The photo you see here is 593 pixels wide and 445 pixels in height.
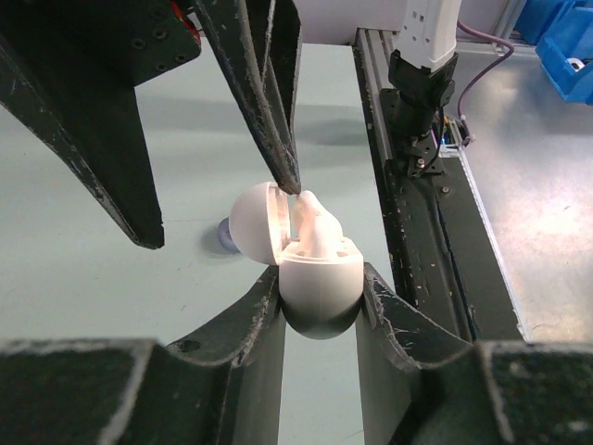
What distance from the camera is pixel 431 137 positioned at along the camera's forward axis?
2.017ft

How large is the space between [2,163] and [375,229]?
506 mm

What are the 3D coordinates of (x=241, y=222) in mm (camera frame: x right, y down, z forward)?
(-16, 0, 124)

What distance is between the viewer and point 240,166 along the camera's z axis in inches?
22.74

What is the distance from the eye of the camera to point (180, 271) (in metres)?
0.476

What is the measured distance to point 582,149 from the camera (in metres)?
0.635

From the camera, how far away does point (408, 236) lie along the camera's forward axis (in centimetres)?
51.4

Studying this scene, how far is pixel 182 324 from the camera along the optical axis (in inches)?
17.23

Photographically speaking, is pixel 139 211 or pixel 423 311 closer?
pixel 139 211

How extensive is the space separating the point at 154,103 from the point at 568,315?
0.660m

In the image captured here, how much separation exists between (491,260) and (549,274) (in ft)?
0.262

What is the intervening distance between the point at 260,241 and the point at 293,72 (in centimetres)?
7.9

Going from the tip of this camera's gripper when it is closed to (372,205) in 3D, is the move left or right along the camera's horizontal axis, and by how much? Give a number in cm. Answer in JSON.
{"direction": "right", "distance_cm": 9.6}

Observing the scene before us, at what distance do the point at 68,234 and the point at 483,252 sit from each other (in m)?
0.517

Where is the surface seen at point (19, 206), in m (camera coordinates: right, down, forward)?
(-0.341, -0.020, 0.521)

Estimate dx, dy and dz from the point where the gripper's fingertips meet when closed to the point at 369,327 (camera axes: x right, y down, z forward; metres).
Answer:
(0.005, 0.004, -0.062)

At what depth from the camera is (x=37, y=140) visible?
1.935ft

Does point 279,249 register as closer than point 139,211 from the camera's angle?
Yes

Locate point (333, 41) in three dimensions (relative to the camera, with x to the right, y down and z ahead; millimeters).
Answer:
(79, -385, 842)

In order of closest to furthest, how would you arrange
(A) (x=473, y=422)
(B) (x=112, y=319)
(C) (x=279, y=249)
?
1. (A) (x=473, y=422)
2. (C) (x=279, y=249)
3. (B) (x=112, y=319)

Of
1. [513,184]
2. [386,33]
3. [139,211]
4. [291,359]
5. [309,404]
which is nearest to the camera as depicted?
[291,359]

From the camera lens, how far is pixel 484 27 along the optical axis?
81.9 centimetres

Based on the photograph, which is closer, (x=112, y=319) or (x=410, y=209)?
(x=112, y=319)

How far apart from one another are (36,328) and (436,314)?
0.431 meters

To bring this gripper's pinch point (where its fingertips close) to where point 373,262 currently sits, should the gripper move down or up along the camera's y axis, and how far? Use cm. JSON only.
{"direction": "down", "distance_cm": 3.1}

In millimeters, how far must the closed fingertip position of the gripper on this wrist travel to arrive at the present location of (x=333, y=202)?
403

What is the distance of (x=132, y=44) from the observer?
16.4 centimetres
